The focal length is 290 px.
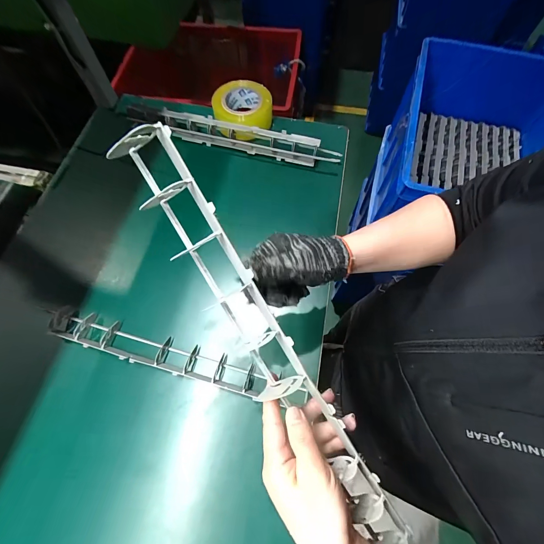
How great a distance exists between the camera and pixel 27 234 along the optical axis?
21.51 inches

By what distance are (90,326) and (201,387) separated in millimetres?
215

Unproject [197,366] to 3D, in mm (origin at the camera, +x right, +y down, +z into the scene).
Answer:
(-118, 151, 462)

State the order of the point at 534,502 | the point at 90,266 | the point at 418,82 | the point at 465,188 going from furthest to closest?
the point at 418,82, the point at 90,266, the point at 465,188, the point at 534,502

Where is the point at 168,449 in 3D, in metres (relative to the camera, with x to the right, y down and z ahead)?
(-0.151, 0.259, 0.427)

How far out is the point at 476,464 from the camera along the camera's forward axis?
0.601 ft

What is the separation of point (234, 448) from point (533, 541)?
13.83 inches

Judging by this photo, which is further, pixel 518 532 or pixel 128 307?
pixel 128 307

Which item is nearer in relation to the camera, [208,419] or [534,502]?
[534,502]

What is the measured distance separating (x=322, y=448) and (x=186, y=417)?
0.810 feet

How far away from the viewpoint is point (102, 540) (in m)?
0.384

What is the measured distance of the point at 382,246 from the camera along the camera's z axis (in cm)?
33.5

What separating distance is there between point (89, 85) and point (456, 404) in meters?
0.864

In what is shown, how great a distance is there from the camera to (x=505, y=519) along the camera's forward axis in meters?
0.167

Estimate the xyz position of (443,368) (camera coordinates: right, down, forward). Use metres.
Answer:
(0.129, 0.073, 0.214)

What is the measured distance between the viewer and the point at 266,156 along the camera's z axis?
0.621m

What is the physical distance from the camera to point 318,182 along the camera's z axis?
64.2cm

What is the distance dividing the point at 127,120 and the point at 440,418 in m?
0.745

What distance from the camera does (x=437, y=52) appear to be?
0.751 m

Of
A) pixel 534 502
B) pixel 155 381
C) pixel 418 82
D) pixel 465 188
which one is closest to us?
pixel 534 502

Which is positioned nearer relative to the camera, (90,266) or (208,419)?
(208,419)

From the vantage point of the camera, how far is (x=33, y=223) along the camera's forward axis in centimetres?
55.7

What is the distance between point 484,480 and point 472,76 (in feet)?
3.394
